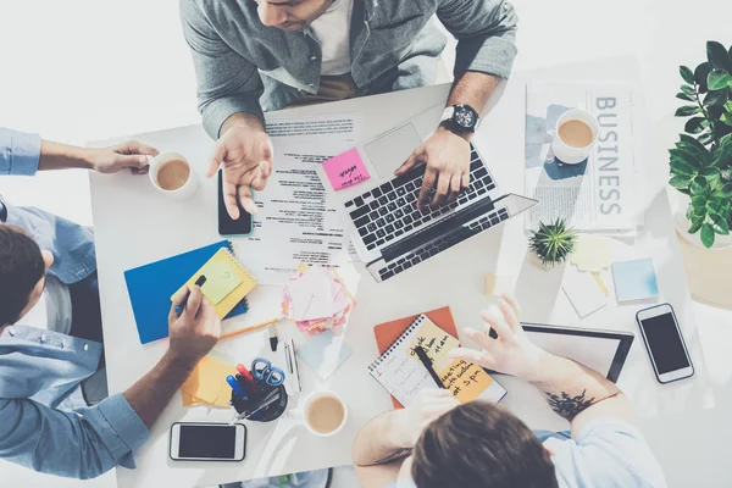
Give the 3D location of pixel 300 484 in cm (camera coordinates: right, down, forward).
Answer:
(-17, 63, 146)

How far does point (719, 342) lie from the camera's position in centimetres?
168

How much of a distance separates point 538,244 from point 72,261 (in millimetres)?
1130

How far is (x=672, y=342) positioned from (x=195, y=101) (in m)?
1.74

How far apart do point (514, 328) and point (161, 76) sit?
1.64 metres

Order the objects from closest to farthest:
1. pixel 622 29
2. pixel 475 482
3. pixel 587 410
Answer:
pixel 475 482, pixel 587 410, pixel 622 29

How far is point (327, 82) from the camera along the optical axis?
1.51 meters

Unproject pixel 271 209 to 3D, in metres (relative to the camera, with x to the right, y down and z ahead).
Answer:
(-0.22, -0.08, 1.27)

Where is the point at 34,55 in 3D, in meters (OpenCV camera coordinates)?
(-1.26, -0.72, 2.12)

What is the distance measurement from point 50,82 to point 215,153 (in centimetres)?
132

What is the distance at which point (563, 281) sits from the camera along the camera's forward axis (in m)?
1.22

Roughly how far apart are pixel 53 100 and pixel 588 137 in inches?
74.8

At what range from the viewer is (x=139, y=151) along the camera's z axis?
1304 mm

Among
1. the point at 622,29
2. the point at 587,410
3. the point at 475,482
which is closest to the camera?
the point at 475,482

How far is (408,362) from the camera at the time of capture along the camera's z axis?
1195mm

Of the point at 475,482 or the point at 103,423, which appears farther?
the point at 103,423

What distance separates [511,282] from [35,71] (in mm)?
1949

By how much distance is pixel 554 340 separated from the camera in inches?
46.4

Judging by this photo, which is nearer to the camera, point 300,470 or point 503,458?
point 503,458

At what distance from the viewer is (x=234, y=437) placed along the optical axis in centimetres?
119

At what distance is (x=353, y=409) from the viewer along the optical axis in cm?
119

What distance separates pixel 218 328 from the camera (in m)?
1.22

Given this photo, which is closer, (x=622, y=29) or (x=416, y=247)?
(x=416, y=247)
